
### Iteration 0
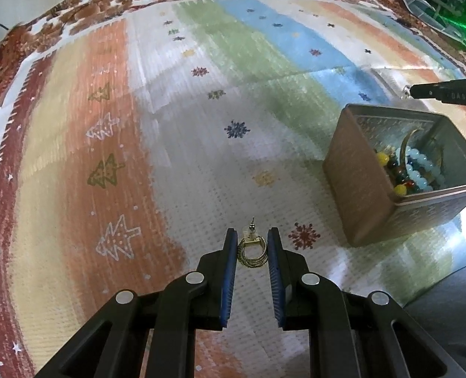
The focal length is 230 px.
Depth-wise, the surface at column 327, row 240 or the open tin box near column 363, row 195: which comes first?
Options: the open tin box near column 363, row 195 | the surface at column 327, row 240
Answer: the open tin box near column 363, row 195
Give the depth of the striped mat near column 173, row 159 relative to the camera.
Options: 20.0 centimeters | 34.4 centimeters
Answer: 20.0 centimeters
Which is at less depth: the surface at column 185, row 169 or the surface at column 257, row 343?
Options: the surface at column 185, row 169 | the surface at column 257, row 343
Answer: the surface at column 257, row 343
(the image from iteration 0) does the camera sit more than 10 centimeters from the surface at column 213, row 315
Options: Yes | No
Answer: No

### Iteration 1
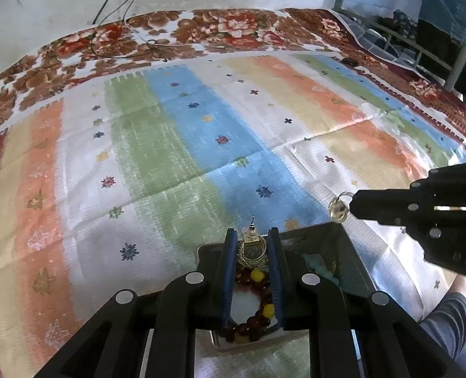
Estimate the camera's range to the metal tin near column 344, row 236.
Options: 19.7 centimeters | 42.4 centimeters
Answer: 19.7 centimeters
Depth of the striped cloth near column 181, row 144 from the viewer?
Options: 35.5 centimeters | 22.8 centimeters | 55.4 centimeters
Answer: 35.5 centimeters
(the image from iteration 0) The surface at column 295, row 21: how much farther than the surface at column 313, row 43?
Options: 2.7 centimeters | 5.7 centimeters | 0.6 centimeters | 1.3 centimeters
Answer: 5.7 centimeters

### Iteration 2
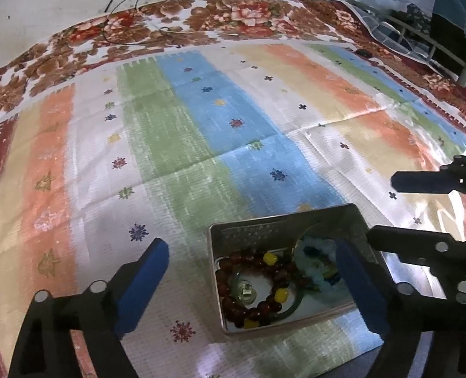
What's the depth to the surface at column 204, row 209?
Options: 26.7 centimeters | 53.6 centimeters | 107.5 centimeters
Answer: 26.7 centimeters
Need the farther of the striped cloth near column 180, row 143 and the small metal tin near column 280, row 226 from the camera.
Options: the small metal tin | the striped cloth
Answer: the striped cloth
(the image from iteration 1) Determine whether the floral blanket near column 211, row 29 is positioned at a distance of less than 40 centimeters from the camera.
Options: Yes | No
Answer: No
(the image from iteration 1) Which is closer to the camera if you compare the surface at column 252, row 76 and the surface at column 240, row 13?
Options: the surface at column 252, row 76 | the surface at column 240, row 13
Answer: the surface at column 252, row 76
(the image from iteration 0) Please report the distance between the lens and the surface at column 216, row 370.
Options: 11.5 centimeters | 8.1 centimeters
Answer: 11.5 centimeters
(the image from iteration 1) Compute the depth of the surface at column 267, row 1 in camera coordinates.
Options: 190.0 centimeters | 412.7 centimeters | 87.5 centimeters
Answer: 87.5 centimeters
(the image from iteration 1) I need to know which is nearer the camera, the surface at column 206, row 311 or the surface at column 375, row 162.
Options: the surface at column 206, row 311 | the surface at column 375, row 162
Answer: the surface at column 206, row 311
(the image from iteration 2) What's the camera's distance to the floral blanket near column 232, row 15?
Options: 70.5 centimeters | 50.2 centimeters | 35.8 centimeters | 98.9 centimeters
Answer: 70.5 centimeters
